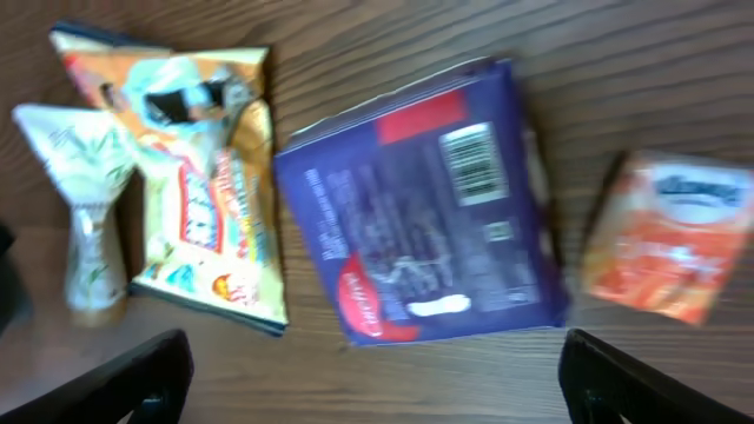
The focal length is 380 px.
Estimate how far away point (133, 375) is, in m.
0.073
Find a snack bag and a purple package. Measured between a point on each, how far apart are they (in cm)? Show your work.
Snack bag: pixel (674, 225), depth: about 16.4 cm
Purple package: pixel (412, 178), depth: about 16.7 cm
Difference in the image plane: about 11.5 cm
Depth difference = 16.7 - 16.4 = 0.3 cm
Total distance = sqrt(difference in the image plane^2 + depth difference^2) = sqrt(11.5^2 + 0.3^2) = 11.5 cm
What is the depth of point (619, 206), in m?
0.175
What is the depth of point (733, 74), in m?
0.162
